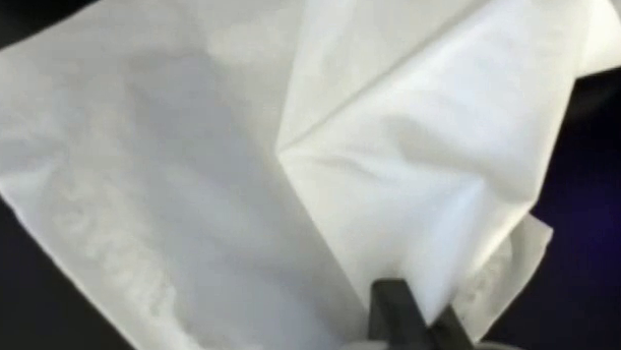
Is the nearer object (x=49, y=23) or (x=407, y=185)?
(x=407, y=185)

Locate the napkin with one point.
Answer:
(181, 154)

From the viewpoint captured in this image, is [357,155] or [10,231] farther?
[10,231]

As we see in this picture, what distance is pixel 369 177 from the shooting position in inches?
6.78

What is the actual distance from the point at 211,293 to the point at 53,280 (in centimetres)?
5.2

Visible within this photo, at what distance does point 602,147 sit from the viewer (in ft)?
0.689

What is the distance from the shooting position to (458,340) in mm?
139

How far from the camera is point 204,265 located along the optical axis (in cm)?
17.6

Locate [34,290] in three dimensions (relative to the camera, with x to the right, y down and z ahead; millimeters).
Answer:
(-75, 31, 196)

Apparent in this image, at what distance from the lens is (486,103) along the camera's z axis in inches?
6.68

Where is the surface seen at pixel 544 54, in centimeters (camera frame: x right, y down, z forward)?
(5.1, -2.6, 17.1)

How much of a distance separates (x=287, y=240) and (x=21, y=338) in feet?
0.258

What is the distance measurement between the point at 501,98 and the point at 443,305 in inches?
1.91

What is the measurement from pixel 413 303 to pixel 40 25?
5.15 inches

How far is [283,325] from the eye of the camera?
172 mm

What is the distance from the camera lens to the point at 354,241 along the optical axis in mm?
172

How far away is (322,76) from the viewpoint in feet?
0.597
